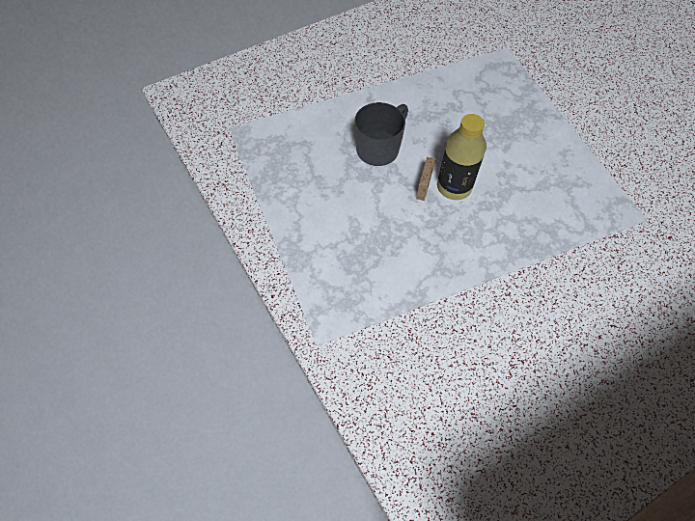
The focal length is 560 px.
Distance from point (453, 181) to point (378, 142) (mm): 119
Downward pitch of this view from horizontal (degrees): 60
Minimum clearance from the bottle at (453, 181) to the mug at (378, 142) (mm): 69
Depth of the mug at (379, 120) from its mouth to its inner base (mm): 54
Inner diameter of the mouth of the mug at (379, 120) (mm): 70
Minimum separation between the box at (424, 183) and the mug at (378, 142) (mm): 46
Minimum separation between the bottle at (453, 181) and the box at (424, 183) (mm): 10
